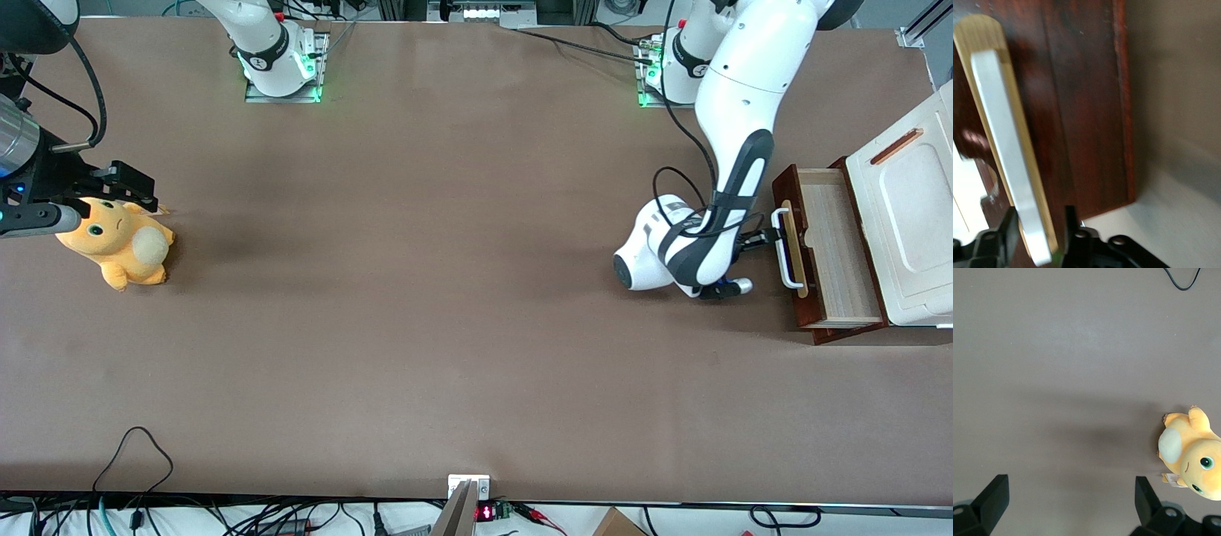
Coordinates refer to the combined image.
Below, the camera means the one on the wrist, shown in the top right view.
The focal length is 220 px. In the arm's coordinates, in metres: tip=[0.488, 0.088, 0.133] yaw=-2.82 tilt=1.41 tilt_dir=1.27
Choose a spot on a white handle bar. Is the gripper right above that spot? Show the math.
White handle bar: pixel (1001, 128)
Going straight down, the gripper lands at: (1208, 156)
Gap right in the picture ≈ -0.025 m
Gap up in the picture ≈ 0.079 m
Picture right, in the arm's axes = (cos(yaw), sin(yaw)) = (cos(-2.82), sin(-2.82)) = (-0.949, -0.316)
Picture up, in the arm's axes = (-sin(yaw), cos(yaw)) = (0.316, -0.949)
Move = gap right * picture right + gap up * picture up = -0.025 * (-0.949, -0.316) + 0.079 * (0.316, -0.949) = (0.049, -0.067) m
Goal = tip + move = (0.488, 0.088) + (0.049, -0.067) = (0.537, 0.021) m
Length of the move = sqrt(0.049^2 + (-0.067)^2) = 0.083 m
Lined up (within 0.02 m)? 0.083 >= 0.02, so no
